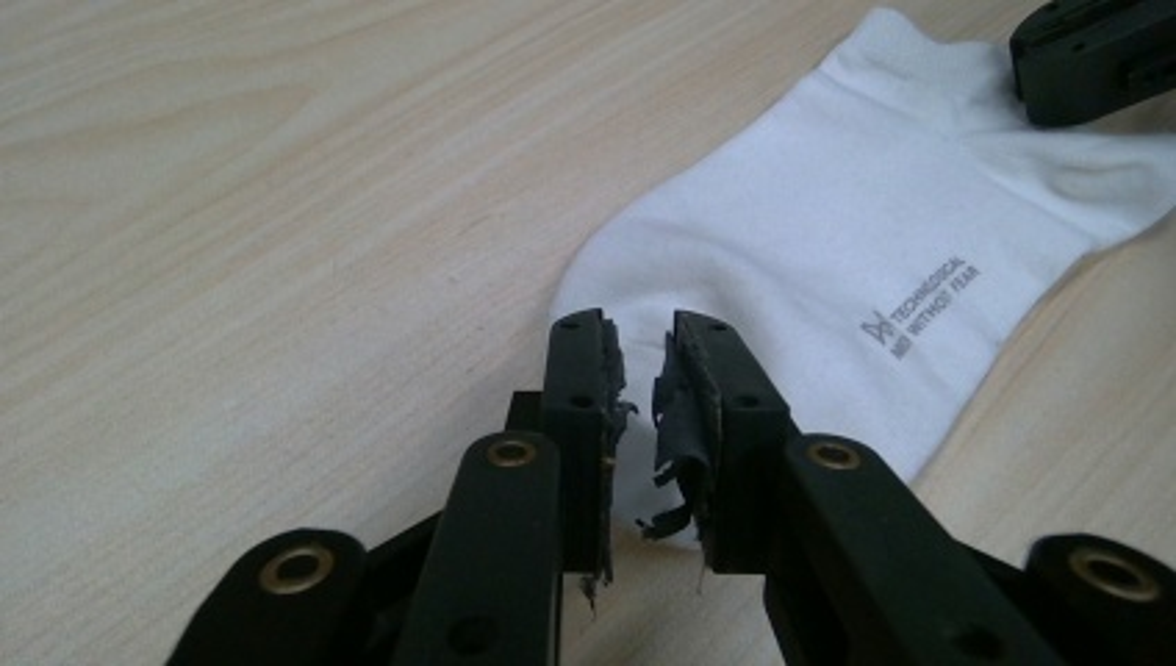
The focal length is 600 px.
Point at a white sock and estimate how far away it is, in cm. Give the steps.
Position in the image: (872, 231)
Edge pixels: (743, 134), (961, 406)
Apparent span = sqrt((961 - 743)**2 + (406 - 134)**2) = 349 px
Real span ~ 8.3 cm
Distance from the camera = focal length * real span / apparent span = 600 * 8.3 / 349 = 14.3 cm
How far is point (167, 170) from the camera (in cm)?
13.5
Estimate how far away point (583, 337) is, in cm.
9.0
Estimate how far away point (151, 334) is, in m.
0.117
